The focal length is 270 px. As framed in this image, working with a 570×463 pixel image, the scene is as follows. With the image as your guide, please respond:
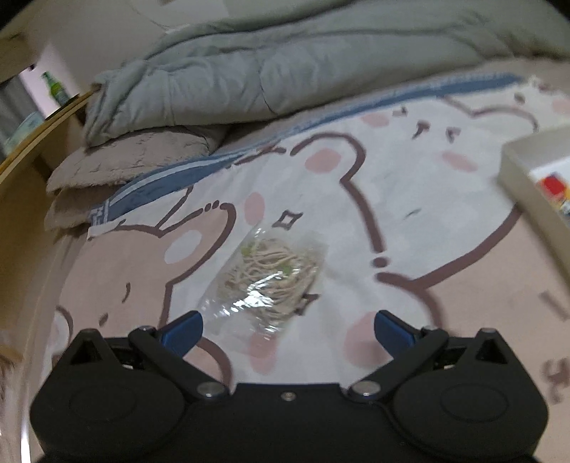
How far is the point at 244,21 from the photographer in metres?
0.54

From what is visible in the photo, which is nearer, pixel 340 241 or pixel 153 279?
pixel 340 241

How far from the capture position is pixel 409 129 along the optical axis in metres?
0.30

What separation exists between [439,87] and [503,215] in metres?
0.33

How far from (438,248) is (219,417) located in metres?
0.22

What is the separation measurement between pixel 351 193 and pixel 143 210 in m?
0.35

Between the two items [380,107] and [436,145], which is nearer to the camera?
[436,145]

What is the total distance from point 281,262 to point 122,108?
1.508ft

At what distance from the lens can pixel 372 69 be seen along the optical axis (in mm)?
430

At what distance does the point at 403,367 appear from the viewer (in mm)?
64

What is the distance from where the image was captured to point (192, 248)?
328 millimetres

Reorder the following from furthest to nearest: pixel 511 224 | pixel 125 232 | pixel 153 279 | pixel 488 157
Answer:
pixel 125 232, pixel 153 279, pixel 488 157, pixel 511 224

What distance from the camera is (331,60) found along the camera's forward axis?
17.18 inches

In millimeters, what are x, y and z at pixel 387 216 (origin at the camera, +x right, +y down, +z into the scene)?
(94, -30, 247)

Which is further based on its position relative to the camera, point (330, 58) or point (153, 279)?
point (330, 58)

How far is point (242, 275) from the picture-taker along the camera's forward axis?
0.785ft

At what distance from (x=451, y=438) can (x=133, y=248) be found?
43.9 centimetres

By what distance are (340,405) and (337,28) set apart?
2.187 feet

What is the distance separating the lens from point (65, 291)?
32.0 centimetres

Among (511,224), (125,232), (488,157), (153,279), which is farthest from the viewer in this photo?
(125,232)

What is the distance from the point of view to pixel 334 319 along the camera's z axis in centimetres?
20.6

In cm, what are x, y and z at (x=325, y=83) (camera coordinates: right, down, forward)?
(6.8, -32.4, 44.9)

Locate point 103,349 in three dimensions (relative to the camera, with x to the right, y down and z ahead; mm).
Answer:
(-59, 32, 63)
